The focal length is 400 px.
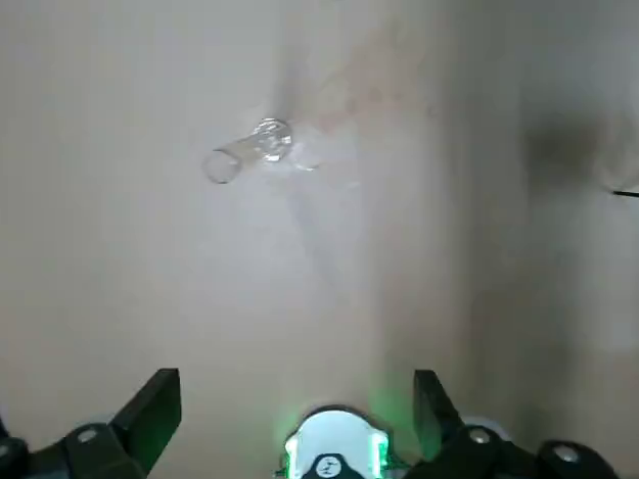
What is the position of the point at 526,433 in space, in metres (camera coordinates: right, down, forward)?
(0.374, 0.352, 0.705)

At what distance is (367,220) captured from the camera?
1.952 feet

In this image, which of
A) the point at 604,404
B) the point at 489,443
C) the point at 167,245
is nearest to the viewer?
the point at 489,443

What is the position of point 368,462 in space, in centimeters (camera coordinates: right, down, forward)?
(8.2, 37.3, 65.2)

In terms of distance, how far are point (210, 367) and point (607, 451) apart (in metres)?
0.735

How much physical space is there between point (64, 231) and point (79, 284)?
95 millimetres

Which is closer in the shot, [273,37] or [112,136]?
[273,37]

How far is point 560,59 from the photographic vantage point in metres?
0.507

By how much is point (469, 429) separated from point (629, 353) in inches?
28.63

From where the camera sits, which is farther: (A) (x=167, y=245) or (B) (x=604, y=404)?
(B) (x=604, y=404)

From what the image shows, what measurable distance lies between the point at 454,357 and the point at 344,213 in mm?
313

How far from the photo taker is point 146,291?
0.662 meters

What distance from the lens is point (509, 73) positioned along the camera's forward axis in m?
0.516

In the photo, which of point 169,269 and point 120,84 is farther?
point 169,269

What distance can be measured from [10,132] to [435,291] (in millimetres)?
686

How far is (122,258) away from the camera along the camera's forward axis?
64.5 cm

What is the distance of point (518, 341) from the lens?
0.644 m

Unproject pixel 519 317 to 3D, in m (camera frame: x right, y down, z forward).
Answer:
(0.321, 0.125, 0.629)

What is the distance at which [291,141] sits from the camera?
0.564m

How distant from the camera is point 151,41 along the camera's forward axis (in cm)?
53.3

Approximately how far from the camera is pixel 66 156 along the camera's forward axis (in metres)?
0.594

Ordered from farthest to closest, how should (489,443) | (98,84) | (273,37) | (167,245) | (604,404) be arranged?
1. (604,404)
2. (167,245)
3. (98,84)
4. (273,37)
5. (489,443)

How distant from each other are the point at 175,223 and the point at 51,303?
0.285 metres
